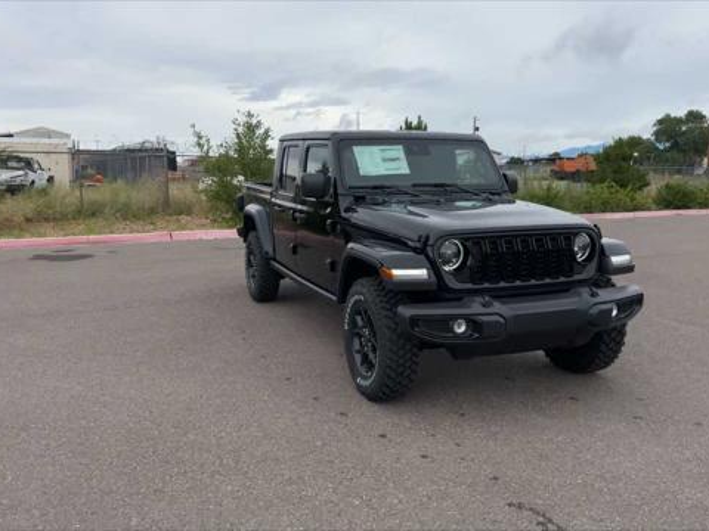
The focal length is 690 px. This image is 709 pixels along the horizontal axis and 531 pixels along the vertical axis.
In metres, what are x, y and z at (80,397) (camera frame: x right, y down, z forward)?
(-1.80, 0.87, 4.63)

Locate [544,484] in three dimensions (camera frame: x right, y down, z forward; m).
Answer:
(0.93, 1.08, 3.36)

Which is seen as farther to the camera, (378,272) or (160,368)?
(160,368)

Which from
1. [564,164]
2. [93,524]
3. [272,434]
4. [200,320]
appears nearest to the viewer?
[93,524]

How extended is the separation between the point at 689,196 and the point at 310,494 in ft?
70.3

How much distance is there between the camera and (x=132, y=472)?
3533 mm

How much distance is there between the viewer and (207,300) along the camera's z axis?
7.64 m

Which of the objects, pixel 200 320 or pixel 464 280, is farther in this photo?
pixel 200 320

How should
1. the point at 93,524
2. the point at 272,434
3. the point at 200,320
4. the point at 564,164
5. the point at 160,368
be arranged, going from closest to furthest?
the point at 93,524
the point at 272,434
the point at 160,368
the point at 200,320
the point at 564,164

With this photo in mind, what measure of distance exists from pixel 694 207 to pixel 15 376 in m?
21.4

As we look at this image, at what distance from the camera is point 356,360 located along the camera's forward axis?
4.61 meters

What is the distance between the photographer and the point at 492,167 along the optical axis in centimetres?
569

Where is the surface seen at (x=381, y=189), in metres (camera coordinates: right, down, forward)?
(0.21, -0.57, 5.19)

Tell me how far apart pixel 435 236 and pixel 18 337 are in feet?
13.3

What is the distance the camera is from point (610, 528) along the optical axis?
2949 millimetres

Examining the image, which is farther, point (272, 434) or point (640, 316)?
point (640, 316)

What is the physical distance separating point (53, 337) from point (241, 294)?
227 cm

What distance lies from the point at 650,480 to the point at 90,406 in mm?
3332

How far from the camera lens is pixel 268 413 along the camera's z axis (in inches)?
170

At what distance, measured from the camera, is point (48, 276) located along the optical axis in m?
9.19

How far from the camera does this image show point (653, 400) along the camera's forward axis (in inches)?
177

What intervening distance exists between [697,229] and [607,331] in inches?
499

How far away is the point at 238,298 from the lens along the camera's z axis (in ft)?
25.3
